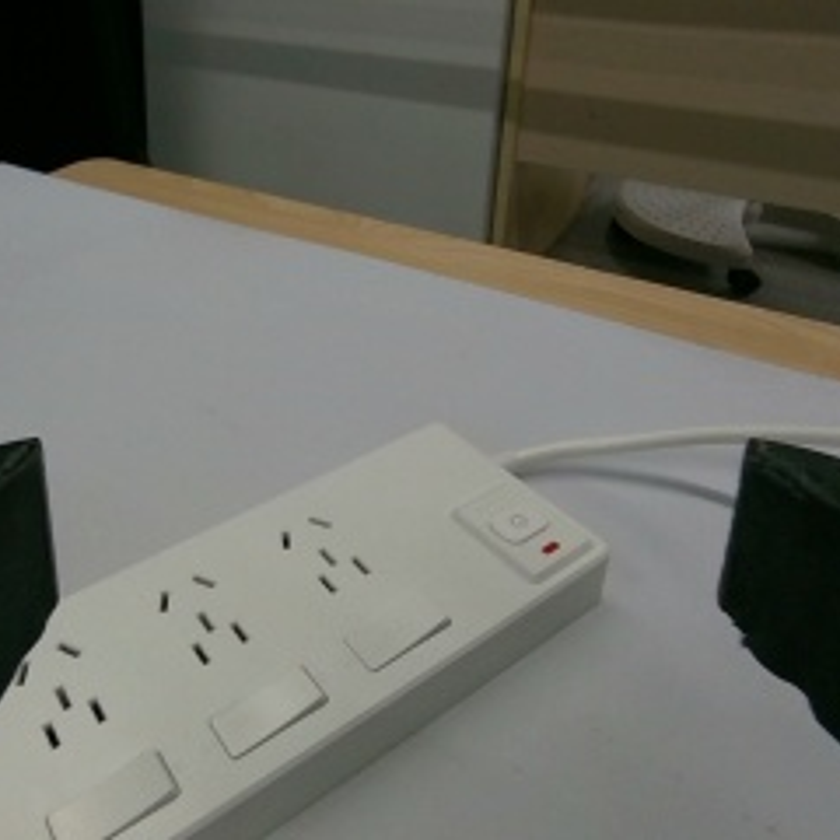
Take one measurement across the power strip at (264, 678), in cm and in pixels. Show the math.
Real size ≈ 8.7 cm
Opposite edges: (197, 536), (318, 792)
Size in the image = √((318 − 197)² + (792 − 536)²) = 283 px
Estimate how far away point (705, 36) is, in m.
1.193
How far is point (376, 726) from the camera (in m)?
0.203
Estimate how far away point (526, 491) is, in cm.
26.1
